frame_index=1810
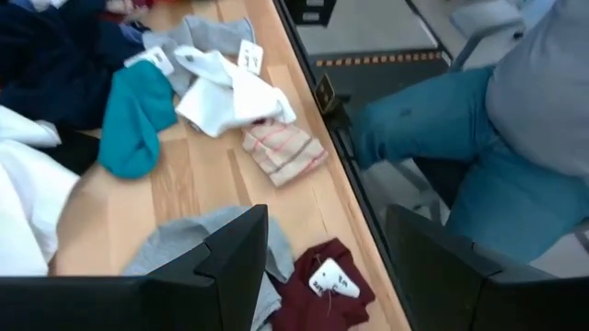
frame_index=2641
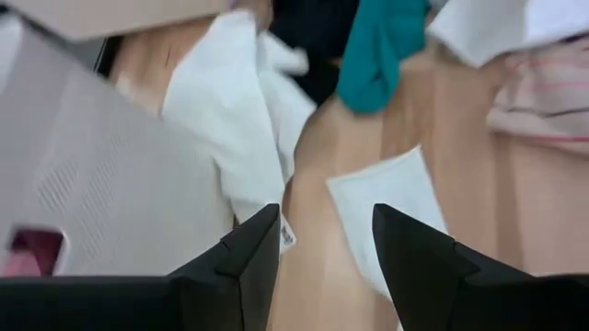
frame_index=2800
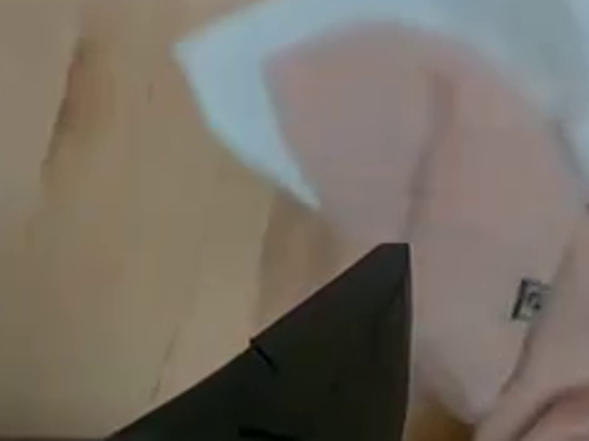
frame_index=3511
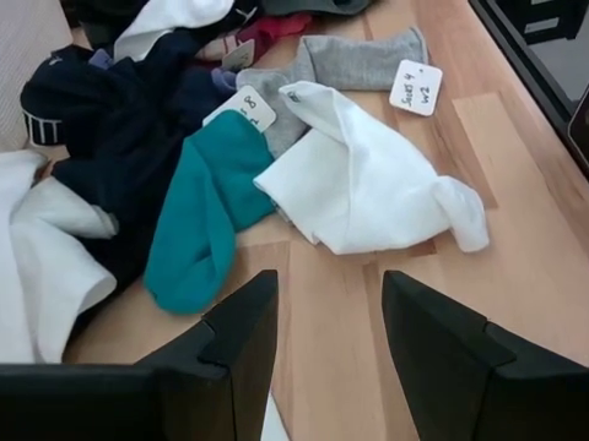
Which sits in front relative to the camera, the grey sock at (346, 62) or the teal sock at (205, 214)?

The teal sock sits closer.

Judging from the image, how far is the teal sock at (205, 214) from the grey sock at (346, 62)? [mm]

Straight line: 181 mm.

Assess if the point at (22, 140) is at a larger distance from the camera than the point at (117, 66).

yes

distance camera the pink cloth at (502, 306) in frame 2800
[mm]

Maybe 171 mm.

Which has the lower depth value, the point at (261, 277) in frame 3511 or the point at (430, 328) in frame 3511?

The point at (430, 328) in frame 3511 is the nearer one.

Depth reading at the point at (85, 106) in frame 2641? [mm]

It's about 180 mm away.

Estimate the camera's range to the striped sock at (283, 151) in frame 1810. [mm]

Looks like 360 mm.

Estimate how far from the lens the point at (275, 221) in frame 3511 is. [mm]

About 271 mm.

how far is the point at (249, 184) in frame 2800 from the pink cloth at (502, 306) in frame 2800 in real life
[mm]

They're about 64 mm apart.

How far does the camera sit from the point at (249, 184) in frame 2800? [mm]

Roughly 192 mm.

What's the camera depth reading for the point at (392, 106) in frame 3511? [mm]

Maybe 318 mm.

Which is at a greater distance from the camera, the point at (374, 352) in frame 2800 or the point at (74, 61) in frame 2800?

The point at (74, 61) in frame 2800, it's more distant.

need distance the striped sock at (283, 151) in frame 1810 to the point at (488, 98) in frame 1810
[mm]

It comes to 649 mm.

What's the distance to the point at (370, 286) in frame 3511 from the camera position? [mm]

226 mm, roughly.

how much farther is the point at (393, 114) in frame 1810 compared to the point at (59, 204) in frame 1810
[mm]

Depth difference is 524 mm.

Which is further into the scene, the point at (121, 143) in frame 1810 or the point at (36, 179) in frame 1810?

Farther: the point at (121, 143) in frame 1810

